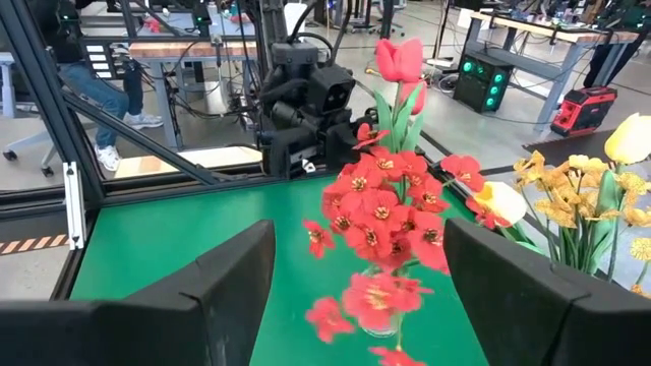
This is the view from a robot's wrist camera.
Prompt: What about the yellow tulip located at [627, 146], within 21 centimetres of the jaw tips?
1: No 2: Yes
Response: 1

